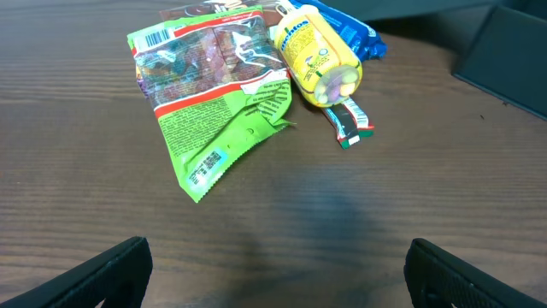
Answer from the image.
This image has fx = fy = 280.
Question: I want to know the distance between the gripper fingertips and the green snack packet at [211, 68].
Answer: 207 millimetres.

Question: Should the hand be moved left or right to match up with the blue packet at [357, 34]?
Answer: Right.

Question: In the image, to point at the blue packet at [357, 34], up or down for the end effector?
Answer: Up.

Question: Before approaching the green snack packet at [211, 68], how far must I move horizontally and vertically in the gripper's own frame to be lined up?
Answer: 59 millimetres left, 31 millimetres up.

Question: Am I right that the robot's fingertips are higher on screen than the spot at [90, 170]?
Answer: No.

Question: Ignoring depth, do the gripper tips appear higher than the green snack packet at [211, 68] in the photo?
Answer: No.

